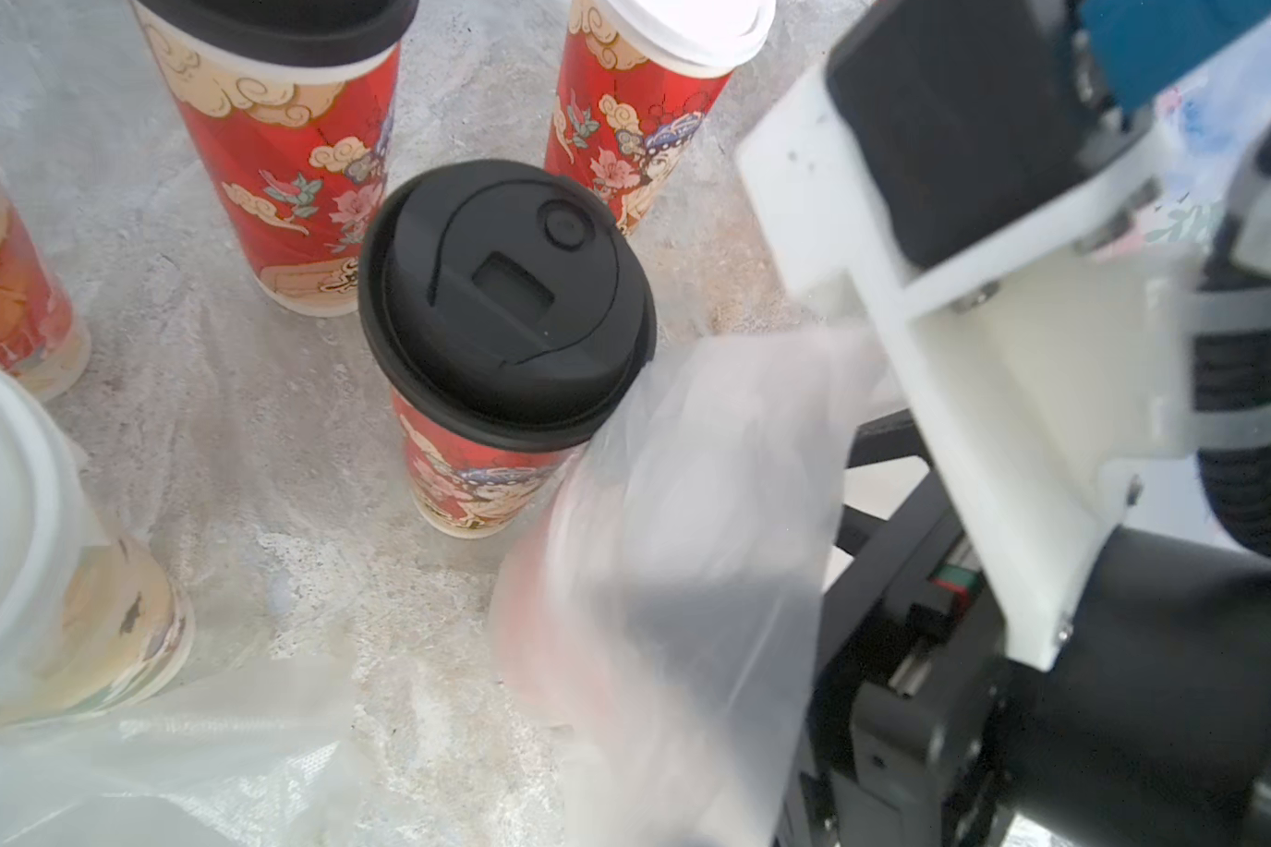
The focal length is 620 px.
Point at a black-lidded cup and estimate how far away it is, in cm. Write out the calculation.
Location: (505, 291)
Opposite edges: (386, 374), (650, 294)
Apparent size = √((650 − 386)² + (374 − 294)²) = 276 px
Physical size ≈ 8.0 cm
Distance from the camera = focal length × physical size / apparent size = 620 × 8.0 / 276 = 18.0 cm
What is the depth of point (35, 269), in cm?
22.7
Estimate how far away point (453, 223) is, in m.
0.173
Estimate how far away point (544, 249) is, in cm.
18.2
